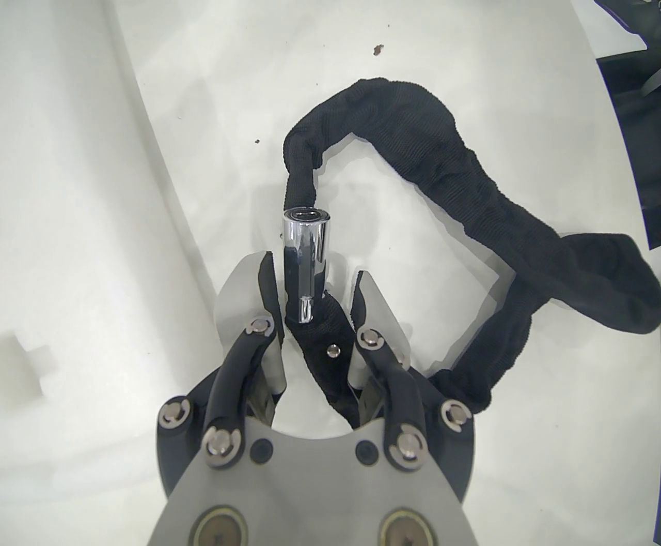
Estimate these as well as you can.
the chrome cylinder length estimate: 51 millimetres
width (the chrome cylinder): 17 millimetres
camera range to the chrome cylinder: 99 millimetres
